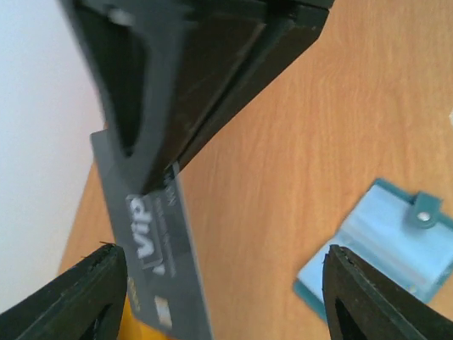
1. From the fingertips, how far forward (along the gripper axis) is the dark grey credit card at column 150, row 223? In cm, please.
2.0
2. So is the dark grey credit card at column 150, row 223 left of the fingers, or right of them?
left
